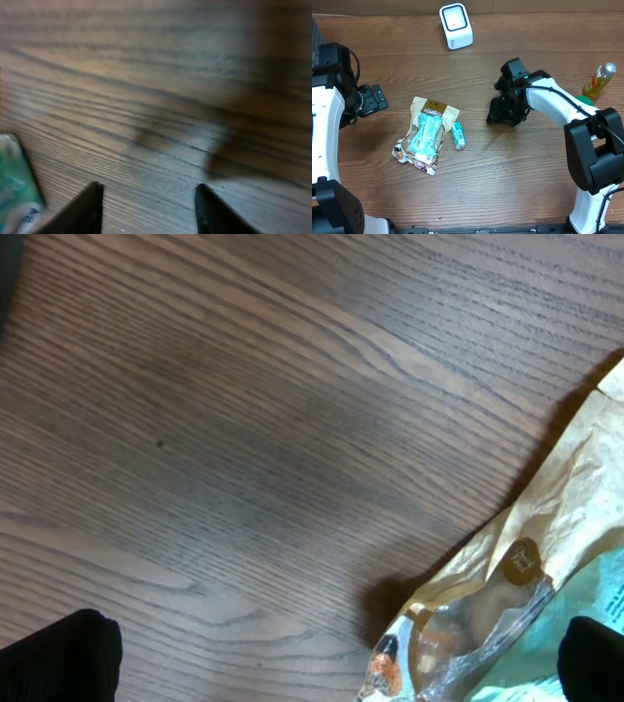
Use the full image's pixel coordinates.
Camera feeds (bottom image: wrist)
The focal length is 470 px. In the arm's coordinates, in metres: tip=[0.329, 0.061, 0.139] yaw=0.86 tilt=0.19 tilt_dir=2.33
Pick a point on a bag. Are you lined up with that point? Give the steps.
Bag: pixel (592, 543)
Spot straight below the gripper: (327, 464)
Error right in the image ≈ 0.119 m
Error up in the image ≈ -0.025 m
Image right, in the arm's axes = (cos(yaw), sin(yaw)) = (cos(0.86), sin(0.86)) = (0.652, 0.758)
Image up, in the arm's axes = (-sin(yaw), cos(yaw)) = (-0.758, 0.652)
Move = error right × image right + error up × image up = 0.119 × (0.652, 0.758) + (-0.025) × (-0.758, 0.652) = (0.097, 0.074) m
New position = tip + move = (0.329, 0.061) + (0.097, 0.074) = (0.426, 0.135) m
Distance to move = √(0.097² + 0.074²) = 0.122 m
Lined up (within 0.02 m)? 0.122 ≥ 0.02, so no
